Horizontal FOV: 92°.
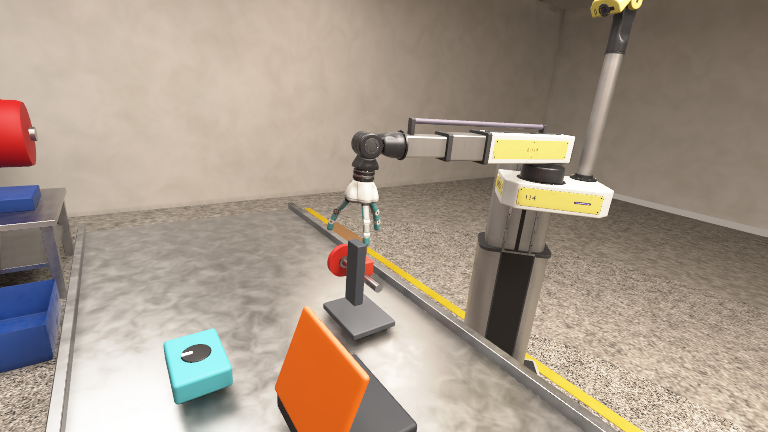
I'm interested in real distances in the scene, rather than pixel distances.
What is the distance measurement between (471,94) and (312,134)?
123.09 inches

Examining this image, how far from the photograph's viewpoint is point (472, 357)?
38.36 inches

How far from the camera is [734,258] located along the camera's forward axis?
4.227 meters

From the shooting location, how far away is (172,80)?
4015 mm

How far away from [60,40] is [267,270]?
3766 mm

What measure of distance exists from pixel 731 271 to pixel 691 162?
9.878 feet

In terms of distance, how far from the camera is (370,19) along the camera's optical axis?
16.752 ft

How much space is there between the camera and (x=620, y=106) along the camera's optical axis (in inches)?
268.76

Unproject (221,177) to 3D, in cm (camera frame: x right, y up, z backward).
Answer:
(-200.8, 47.6, -460.6)

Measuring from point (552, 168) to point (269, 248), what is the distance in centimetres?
110.1

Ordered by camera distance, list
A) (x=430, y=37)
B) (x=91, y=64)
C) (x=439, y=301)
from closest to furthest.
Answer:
(x=439, y=301), (x=91, y=64), (x=430, y=37)

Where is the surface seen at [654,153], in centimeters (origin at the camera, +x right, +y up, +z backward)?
(470.5, 108.7, -648.5)

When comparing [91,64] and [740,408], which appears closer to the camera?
[740,408]

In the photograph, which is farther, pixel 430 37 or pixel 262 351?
pixel 430 37

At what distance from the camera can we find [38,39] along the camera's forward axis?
10.978 feet

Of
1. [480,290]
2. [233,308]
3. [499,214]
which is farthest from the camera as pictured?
[480,290]

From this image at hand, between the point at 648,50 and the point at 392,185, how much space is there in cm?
496.0

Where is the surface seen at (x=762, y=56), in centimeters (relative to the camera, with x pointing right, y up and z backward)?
(536.4, 226.0, -528.3)

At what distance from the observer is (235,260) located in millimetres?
1393

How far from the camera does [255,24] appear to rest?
4.313m

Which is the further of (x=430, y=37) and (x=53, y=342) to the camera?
(x=430, y=37)

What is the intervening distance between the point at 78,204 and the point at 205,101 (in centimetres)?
168.7

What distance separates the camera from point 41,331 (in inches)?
75.04
